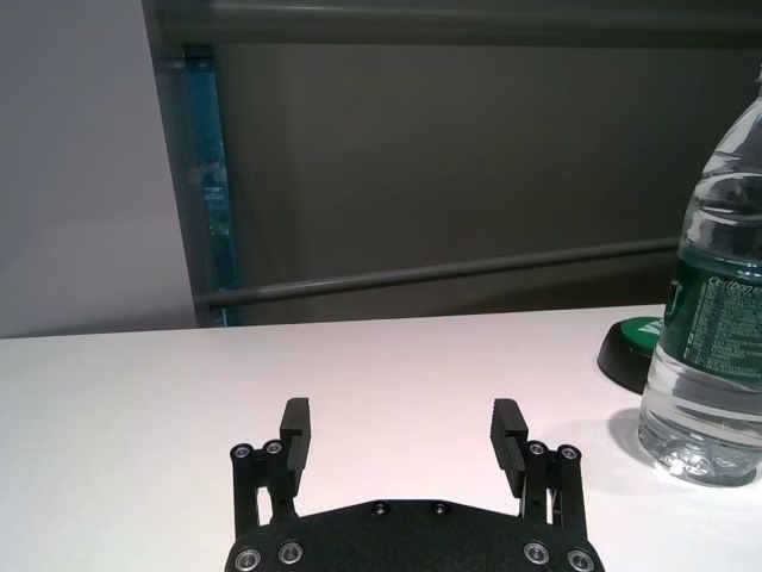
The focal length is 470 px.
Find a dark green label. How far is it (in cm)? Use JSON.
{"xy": [712, 316], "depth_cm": 22.9}
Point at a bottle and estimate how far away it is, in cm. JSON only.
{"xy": [699, 429], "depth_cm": 24.8}
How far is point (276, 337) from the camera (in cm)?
43.2
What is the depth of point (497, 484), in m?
0.257
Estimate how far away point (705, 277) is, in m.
0.227
